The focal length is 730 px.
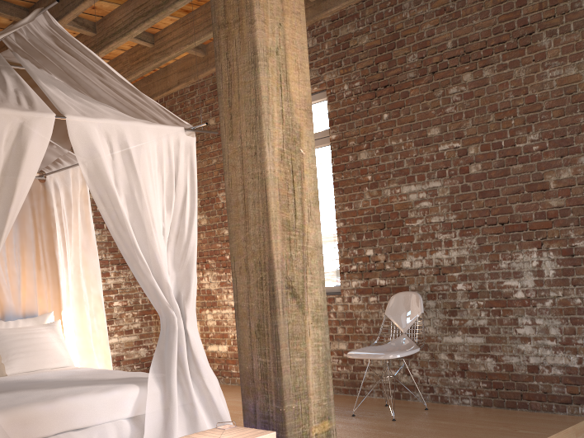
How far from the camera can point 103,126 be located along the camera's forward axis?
4406 mm

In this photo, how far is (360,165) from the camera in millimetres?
6122

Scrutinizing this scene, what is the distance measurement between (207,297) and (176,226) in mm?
3115

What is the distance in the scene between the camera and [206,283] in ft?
25.4

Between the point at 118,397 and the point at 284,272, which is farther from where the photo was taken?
the point at 118,397

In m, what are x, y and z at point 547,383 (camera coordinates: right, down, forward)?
(1.77, 1.13, 4.84)

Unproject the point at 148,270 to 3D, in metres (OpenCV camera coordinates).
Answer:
(-0.87, 0.32, 4.50)

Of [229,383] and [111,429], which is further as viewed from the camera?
[229,383]

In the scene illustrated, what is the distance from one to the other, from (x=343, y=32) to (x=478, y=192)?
6.32 ft

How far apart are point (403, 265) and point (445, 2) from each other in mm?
1999

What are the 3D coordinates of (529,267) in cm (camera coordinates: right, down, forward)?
(165, 33, 495)

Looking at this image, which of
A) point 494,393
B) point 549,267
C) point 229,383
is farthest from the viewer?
point 229,383

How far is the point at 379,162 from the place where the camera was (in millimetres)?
5967

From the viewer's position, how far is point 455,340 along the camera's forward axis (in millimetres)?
5400

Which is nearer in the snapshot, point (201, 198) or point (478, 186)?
point (478, 186)

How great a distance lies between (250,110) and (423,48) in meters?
2.98

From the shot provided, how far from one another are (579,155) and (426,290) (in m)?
1.58

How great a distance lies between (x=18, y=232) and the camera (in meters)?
6.32

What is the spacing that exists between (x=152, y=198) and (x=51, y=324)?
2253 mm

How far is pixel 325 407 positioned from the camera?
3.04 meters

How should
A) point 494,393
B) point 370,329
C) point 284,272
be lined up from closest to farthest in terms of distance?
point 284,272, point 494,393, point 370,329

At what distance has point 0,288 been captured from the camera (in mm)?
6097

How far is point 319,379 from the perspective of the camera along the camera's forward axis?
3038 millimetres
